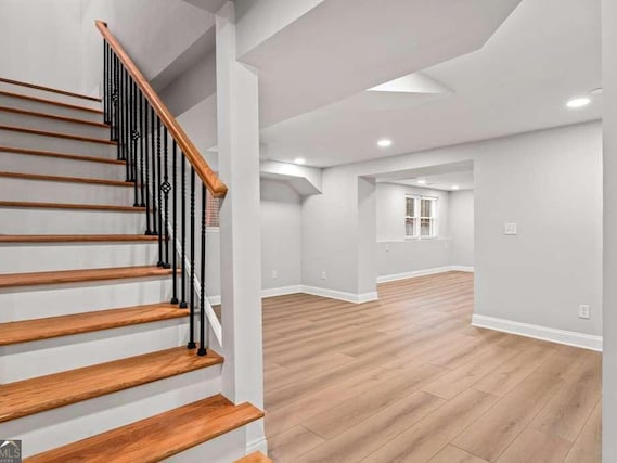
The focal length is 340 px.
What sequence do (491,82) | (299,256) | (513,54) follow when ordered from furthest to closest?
1. (299,256)
2. (491,82)
3. (513,54)

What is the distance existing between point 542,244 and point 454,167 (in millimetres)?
1569

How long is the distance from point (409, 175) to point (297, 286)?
2.94 meters

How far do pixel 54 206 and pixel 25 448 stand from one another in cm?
138

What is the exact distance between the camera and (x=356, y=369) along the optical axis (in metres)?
2.99

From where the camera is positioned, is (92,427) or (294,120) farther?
(294,120)

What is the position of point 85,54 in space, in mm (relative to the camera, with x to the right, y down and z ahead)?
(-2632, -2079, 3887)

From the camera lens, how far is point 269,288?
6181 mm

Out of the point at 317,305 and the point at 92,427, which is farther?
the point at 317,305

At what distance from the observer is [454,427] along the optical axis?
6.97 ft

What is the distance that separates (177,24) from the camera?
2186 millimetres

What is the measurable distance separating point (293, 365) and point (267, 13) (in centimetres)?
269

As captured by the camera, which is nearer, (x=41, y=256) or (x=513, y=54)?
(x=41, y=256)

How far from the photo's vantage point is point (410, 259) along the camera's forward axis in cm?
847

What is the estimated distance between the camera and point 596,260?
11.6 feet

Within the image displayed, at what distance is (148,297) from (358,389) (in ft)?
5.57

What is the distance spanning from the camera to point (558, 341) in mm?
3736

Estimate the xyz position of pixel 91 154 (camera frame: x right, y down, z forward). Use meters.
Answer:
(-1.84, -0.65, 2.80)

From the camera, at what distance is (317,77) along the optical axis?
1.94 metres

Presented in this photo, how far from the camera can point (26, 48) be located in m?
3.68

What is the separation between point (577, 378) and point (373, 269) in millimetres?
3338

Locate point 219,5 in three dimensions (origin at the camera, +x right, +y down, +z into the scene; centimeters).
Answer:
(-47, -119, 176)

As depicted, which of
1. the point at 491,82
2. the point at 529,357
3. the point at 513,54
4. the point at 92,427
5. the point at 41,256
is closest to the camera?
the point at 92,427
